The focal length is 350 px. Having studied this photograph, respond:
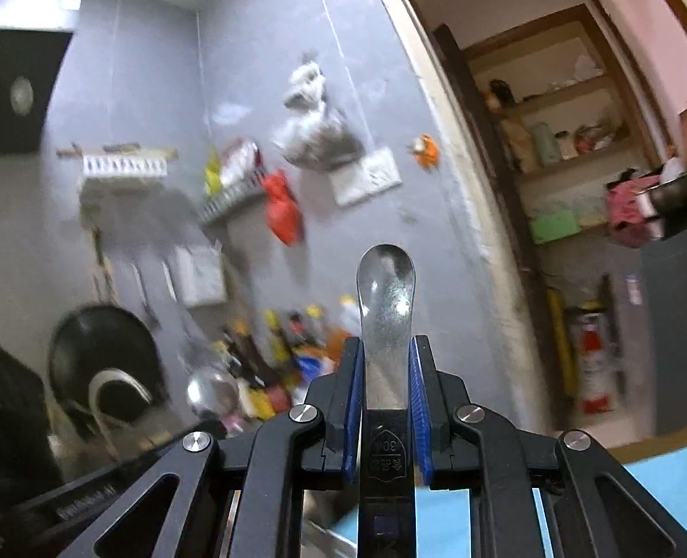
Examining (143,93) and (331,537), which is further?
(143,93)

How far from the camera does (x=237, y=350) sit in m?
0.910

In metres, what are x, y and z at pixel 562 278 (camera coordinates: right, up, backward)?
(1.172, -0.015, -1.623)

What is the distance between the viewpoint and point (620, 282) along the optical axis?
0.990m

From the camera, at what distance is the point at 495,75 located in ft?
5.559

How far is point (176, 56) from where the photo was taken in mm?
1024

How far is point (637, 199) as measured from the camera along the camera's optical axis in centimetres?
99.3

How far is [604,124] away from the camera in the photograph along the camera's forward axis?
137.8 cm

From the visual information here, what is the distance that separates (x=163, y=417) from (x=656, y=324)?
1412 mm

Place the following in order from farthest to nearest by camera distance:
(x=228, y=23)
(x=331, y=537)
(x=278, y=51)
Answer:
(x=228, y=23) → (x=278, y=51) → (x=331, y=537)

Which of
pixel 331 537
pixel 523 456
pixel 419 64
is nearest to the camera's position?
pixel 523 456

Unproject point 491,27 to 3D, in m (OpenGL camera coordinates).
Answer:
(0.829, 1.461, -1.507)

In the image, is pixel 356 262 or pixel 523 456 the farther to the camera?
pixel 356 262

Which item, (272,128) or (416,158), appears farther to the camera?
(272,128)

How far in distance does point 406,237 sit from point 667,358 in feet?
3.001

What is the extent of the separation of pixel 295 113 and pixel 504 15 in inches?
65.15

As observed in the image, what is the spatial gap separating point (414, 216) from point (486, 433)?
2.321ft

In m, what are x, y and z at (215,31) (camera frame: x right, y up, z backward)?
(-0.529, 0.940, -1.042)

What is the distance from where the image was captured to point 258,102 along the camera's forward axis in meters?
0.953

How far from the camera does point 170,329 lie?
0.884 meters

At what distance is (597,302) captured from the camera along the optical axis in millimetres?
1431

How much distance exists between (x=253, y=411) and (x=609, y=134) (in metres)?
2.067

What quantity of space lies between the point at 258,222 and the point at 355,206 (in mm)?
351
